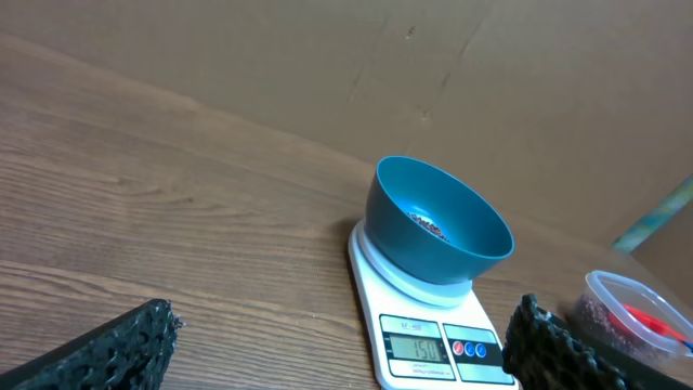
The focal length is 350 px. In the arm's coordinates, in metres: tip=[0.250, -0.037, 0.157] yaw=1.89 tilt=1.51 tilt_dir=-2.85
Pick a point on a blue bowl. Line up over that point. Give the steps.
Blue bowl: at (415, 190)
Going straight down, the gripper lands: below the picture
Gap right in the picture ~ 0.141 m
Gap up in the picture ~ 0.333 m
Picture right, in the arm's axes = (cos(yaw), sin(yaw)) = (cos(1.89), sin(1.89)) = (-0.314, 0.949)
Picture up, in the arm's axes = (-sin(yaw), cos(yaw)) = (-0.949, -0.314)
Move = gap right * picture right + gap up * picture up = 0.141 * (-0.314, 0.949) + 0.333 * (-0.949, -0.314) = (-0.360, 0.029) m
Goal = tip + move = (0.250, -0.037) + (-0.360, 0.029) = (-0.110, -0.008) m
Length of the move = sqrt((-0.360)**2 + 0.029**2) = 0.361 m
Lined up before the move (within 0.02 m)? 0.361 >= 0.02, so no
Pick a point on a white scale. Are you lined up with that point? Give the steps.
White scale: at (436, 347)
Going straight down, the gripper lands: below the picture
Gap right in the picture ~ 0.162 m
Gap up in the picture ~ 0.144 m
Picture right, in the arm's axes = (cos(yaw), sin(yaw)) = (cos(1.89), sin(1.89)) = (-0.314, 0.949)
Picture up, in the arm's axes = (-sin(yaw), cos(yaw)) = (-0.949, -0.314)
Move = gap right * picture right + gap up * picture up = 0.162 * (-0.314, 0.949) + 0.144 * (-0.949, -0.314) = (-0.188, 0.109) m
Goal = tip + move = (0.250, -0.037) + (-0.188, 0.109) = (0.062, 0.072) m
Length of the move = sqrt((-0.188)**2 + 0.109**2) = 0.217 m
Lined up (within 0.02 m)? 0.217 >= 0.02, so no
